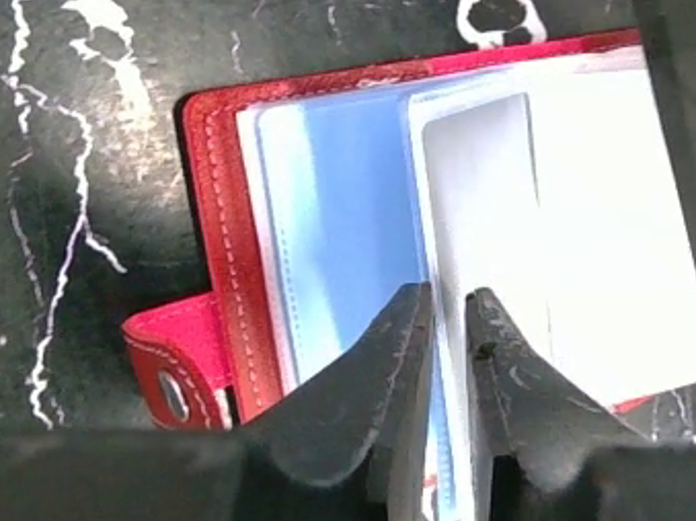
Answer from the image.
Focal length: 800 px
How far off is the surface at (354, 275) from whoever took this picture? 16.3 centimetres
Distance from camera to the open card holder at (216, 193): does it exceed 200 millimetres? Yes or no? no
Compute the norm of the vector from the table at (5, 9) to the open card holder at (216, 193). 5.1 centimetres
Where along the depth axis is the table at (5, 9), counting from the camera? 15.2 centimetres
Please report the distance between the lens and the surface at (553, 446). 7.6 centimetres
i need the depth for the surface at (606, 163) 15.3 centimetres
